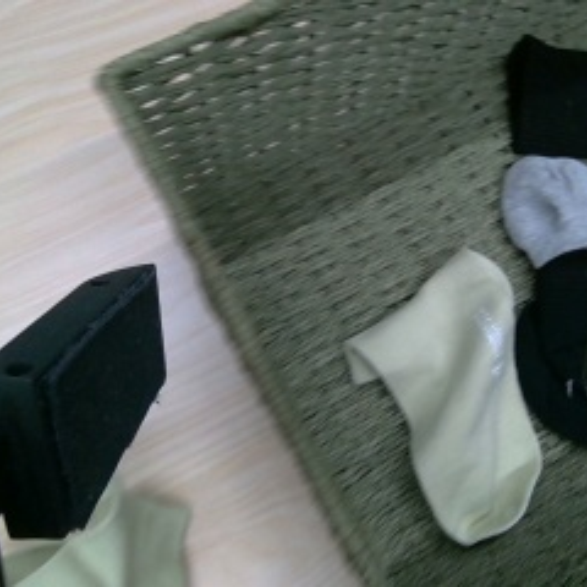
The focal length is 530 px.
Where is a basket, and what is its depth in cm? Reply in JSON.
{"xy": [311, 111], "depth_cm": 26.5}
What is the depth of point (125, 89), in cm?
18.5
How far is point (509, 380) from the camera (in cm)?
26.6
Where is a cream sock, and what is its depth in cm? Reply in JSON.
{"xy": [436, 348], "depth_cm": 26.4}
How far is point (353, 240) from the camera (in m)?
0.289
